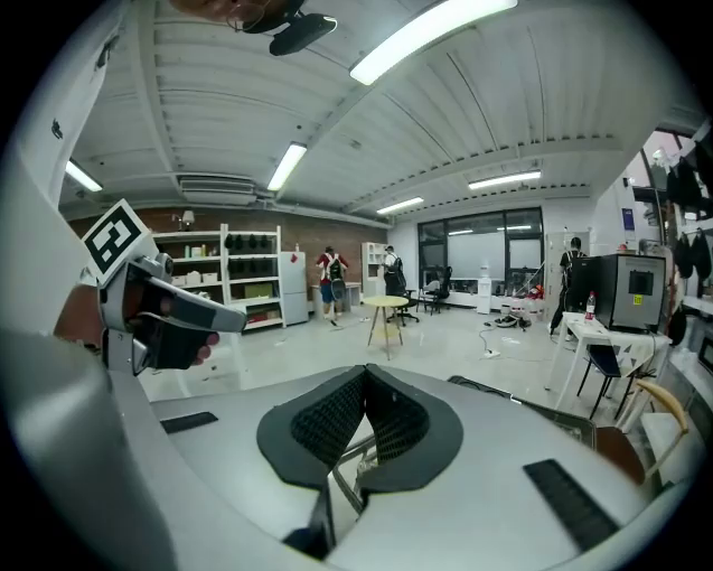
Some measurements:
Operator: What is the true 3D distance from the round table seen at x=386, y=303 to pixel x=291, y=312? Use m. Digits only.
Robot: 2.20
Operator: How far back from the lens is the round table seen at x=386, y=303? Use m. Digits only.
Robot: 2.00
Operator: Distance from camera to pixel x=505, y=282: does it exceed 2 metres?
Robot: yep
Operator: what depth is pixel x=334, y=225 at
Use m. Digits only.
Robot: 4.50
